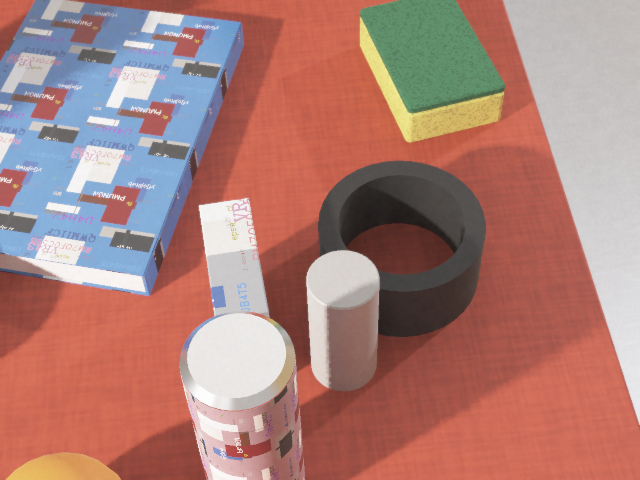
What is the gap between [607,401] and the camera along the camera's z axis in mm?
619

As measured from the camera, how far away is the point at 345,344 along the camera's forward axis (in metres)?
0.586

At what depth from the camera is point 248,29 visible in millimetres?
823

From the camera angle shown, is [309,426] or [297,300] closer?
[309,426]

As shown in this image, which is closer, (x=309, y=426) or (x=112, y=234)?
(x=309, y=426)

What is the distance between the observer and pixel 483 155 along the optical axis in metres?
0.738

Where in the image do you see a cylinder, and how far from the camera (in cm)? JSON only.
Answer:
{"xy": [343, 319], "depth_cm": 56.7}

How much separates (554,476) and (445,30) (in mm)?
331

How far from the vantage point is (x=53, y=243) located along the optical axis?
673 mm

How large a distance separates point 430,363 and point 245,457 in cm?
16.5

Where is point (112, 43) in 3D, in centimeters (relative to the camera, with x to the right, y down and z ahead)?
(-15.2, -14.4, 78.5)

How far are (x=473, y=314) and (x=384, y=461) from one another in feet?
0.373

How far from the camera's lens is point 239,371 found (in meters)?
0.482

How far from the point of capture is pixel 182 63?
77.0cm

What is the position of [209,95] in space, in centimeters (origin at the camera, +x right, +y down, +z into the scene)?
(-7.7, -10.1, 74.9)

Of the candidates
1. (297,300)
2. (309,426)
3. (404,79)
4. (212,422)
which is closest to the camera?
(212,422)

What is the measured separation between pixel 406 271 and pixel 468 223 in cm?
5.9

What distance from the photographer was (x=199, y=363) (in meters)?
0.485
